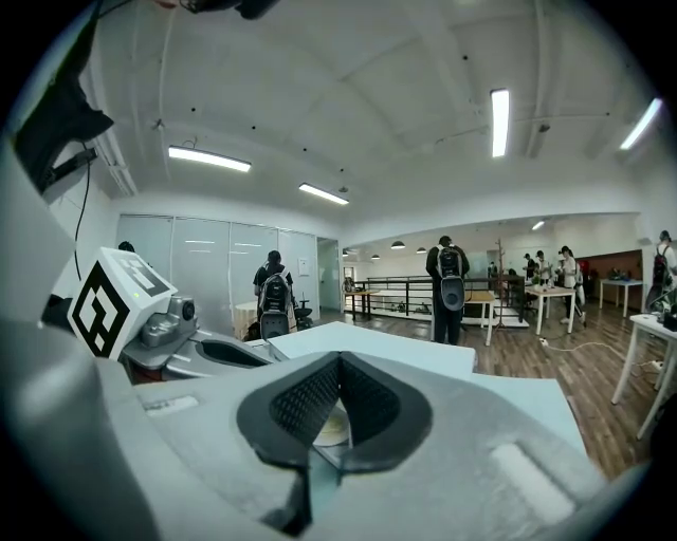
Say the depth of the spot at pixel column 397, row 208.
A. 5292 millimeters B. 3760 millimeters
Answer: B
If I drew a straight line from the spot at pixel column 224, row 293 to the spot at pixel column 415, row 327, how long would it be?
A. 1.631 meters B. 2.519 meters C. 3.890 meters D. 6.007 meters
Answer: C
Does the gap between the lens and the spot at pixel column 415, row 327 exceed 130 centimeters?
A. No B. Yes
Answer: B
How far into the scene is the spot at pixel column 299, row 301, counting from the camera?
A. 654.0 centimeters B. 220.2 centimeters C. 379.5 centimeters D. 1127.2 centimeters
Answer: C
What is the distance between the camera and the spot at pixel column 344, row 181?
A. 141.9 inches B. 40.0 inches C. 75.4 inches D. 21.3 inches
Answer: A
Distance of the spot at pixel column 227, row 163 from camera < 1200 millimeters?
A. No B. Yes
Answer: A
